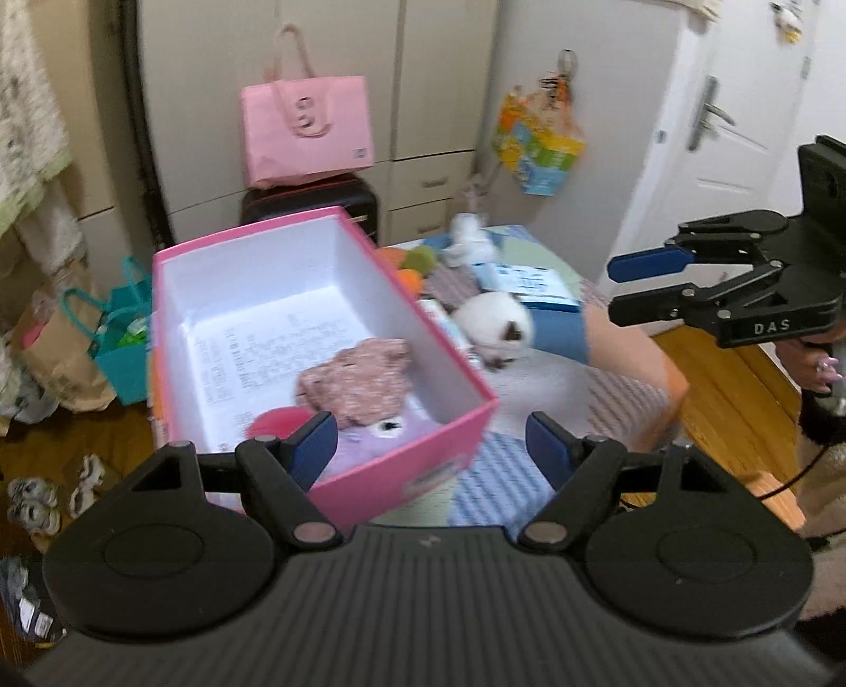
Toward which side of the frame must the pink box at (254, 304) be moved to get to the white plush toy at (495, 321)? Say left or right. right
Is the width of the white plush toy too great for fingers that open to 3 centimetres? yes
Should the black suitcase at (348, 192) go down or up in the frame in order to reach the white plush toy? down
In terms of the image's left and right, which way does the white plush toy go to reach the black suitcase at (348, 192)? left
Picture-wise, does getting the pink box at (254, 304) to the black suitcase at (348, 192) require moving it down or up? up
